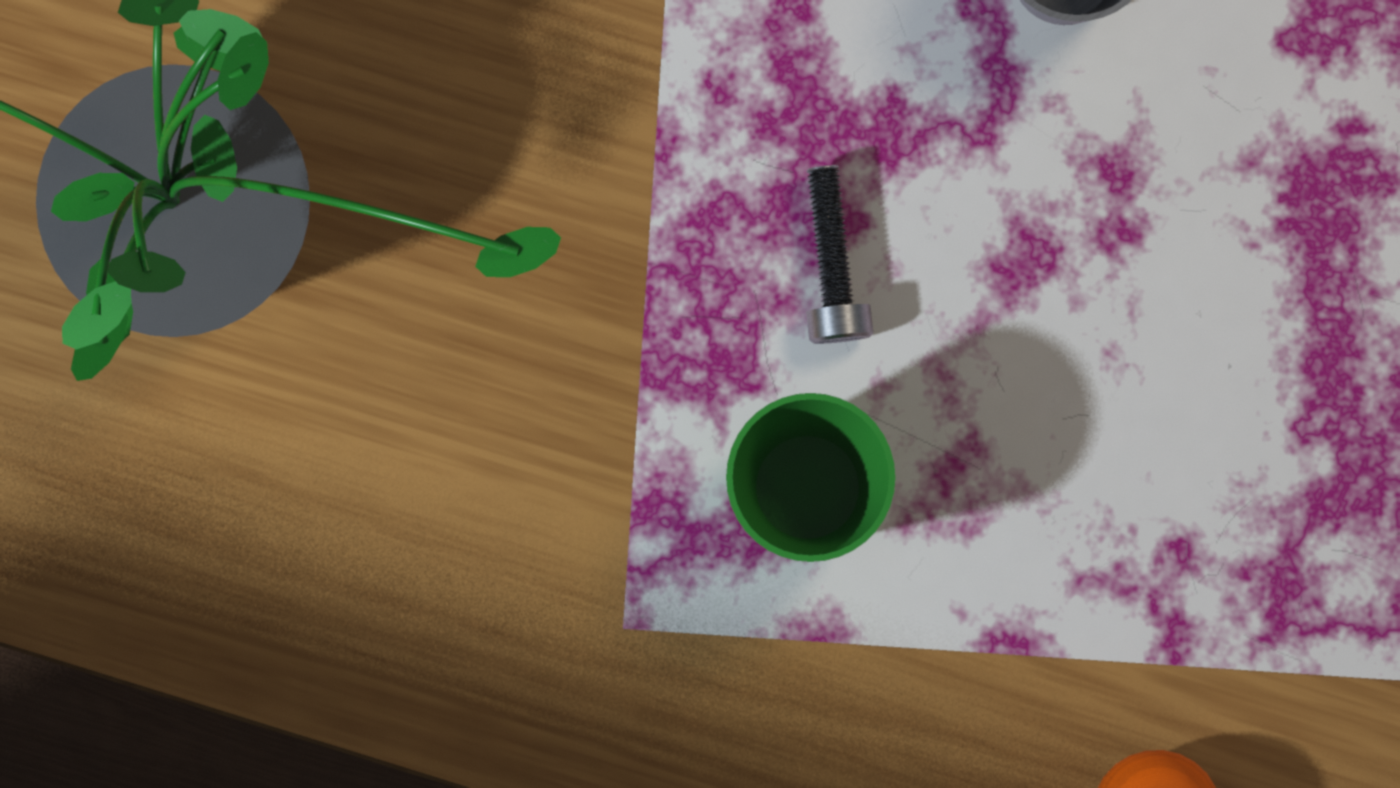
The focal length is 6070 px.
### Distance from camera to pixel 168,683: does it exceed 5.6 meters?
No.

### Distance between the bolt at 833,266 and pixel 998,746 please
About 0.24 meters.

### Now find how far the cup at 810,477 is from pixel 168,683.
About 0.32 meters.

### Estimate how far from the lens the cup at 810,477 is.
About 2.85 meters.

### Depth reading at the bolt at 833,266?
About 2.84 meters.

### Looking at this photo, what's the depth of pixel 503,349?
About 2.86 meters.

### how far is pixel 822,187 from pixel 1314,125 in real life
About 0.24 meters.

